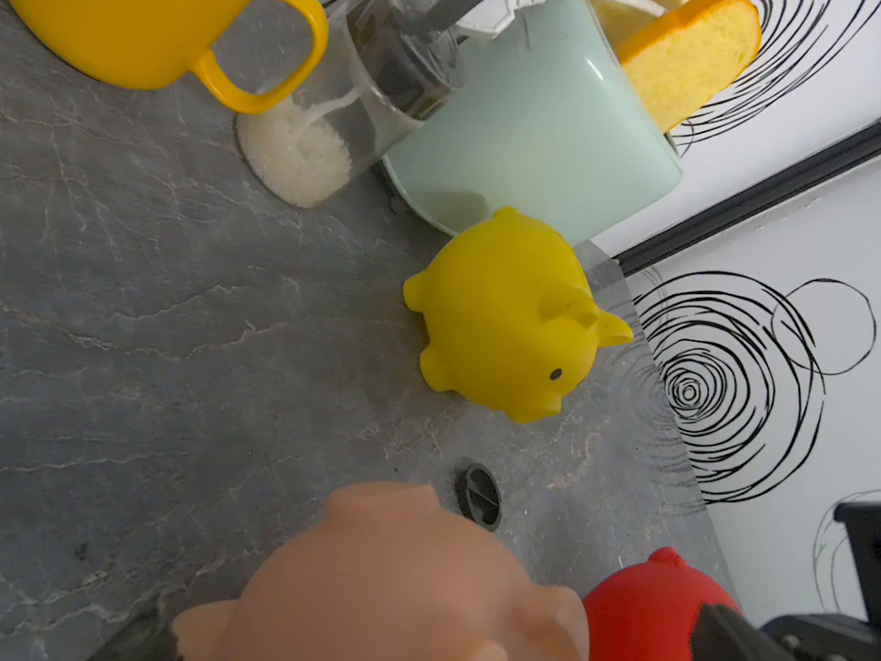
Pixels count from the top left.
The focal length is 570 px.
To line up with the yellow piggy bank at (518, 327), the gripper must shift right.
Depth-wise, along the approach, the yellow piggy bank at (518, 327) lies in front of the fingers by 210 mm.
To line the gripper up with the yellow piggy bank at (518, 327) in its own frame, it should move 48 mm to the right and 66 mm down.
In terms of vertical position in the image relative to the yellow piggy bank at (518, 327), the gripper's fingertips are further down.
